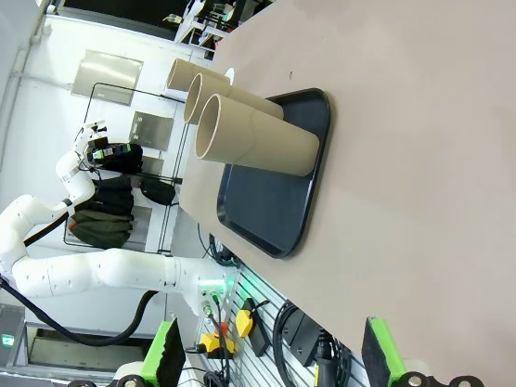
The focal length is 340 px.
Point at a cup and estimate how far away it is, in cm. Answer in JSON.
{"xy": [237, 134], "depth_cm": 38.8}
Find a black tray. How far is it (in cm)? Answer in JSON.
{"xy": [264, 204], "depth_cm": 58.9}
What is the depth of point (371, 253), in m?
0.36
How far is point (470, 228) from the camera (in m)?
0.26
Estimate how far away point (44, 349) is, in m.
4.42
